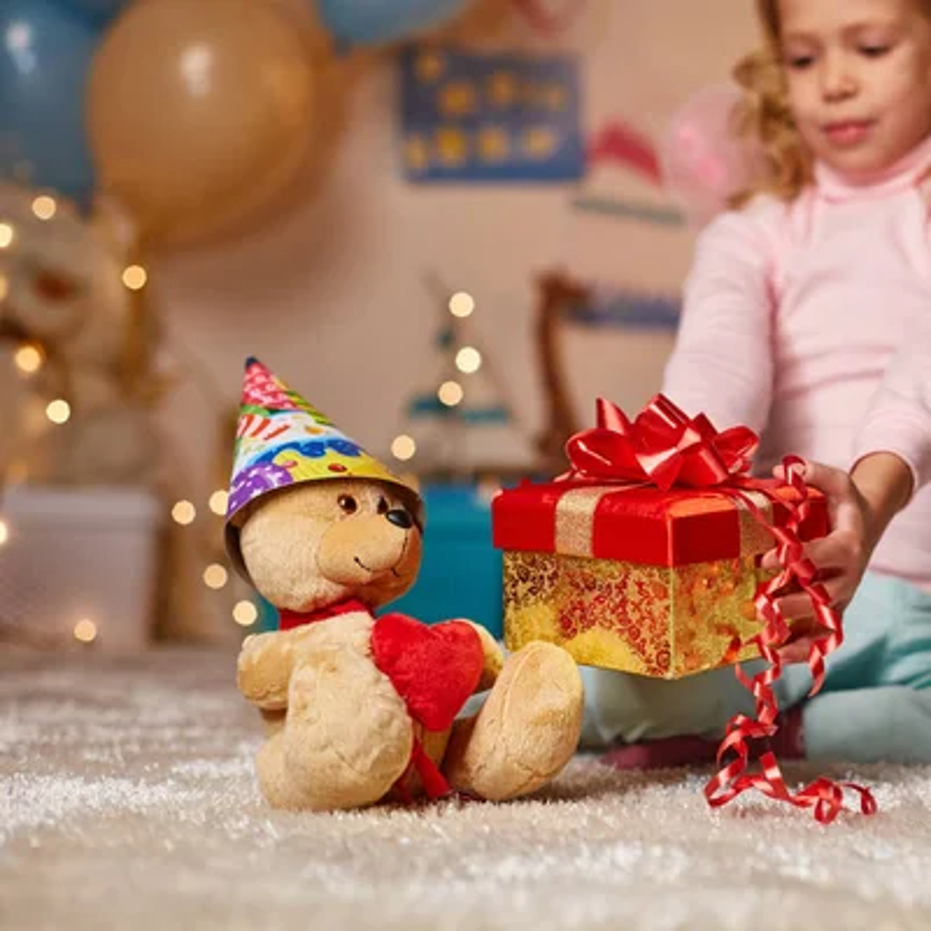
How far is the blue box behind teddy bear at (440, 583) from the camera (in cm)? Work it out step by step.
Endpoints: (258, 601), (503, 607)
Physical span: about 29.8 cm
Span in the image = sqrt((503 - 258)^2 + (607 - 601)^2) = 245 px
Focal length: about 1610 px
Distance from the camera = focal length * physical span / span in the image = 1610 * 29.8 / 245 = 195.8 cm
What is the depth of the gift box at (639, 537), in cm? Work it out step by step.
Endpoints: (490, 522), (830, 522)
Physical span: about 19.3 cm
Span in the image = 830 - 490 = 340 px
Distance from the camera = focal length * physical span / span in the image = 1610 * 19.3 / 340 = 91.4 cm
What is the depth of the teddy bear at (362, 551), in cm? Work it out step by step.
Endpoints: (271, 371), (271, 806)
Physical span: about 24.7 cm
Span in the image = 806 - 371 = 435 px
Distance from the camera = focal length * physical span / span in the image = 1610 * 24.7 / 435 = 91.4 cm
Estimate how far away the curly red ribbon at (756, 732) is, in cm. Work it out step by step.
Endpoints: (756, 487), (818, 823)
Physical span: about 19.2 cm
Span in the image = sqrt((818 - 756)^2 + (823 - 487)^2) = 342 px
Distance from the camera = focal length * physical span / span in the image = 1610 * 19.2 / 342 = 90.4 cm
